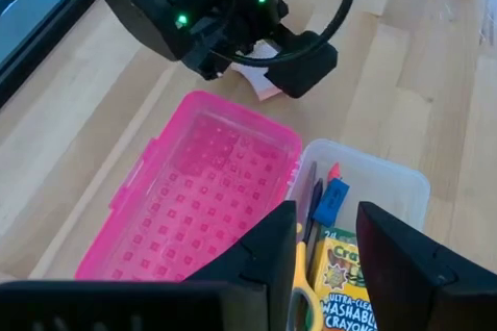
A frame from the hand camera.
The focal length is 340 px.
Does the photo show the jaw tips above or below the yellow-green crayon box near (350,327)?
above
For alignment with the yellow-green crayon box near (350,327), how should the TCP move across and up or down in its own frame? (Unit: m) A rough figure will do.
right 0.03; down 0.17
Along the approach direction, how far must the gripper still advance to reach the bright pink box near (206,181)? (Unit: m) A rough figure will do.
0.22
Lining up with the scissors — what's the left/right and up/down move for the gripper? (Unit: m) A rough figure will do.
left 0.01; down 0.14
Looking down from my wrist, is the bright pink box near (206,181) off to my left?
yep
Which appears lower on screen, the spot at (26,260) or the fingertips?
the spot at (26,260)
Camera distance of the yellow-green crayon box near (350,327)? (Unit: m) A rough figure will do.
0.27
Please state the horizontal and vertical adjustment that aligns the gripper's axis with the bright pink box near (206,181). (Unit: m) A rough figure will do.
left 0.10; down 0.08
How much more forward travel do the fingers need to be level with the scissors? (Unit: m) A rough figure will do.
0.13
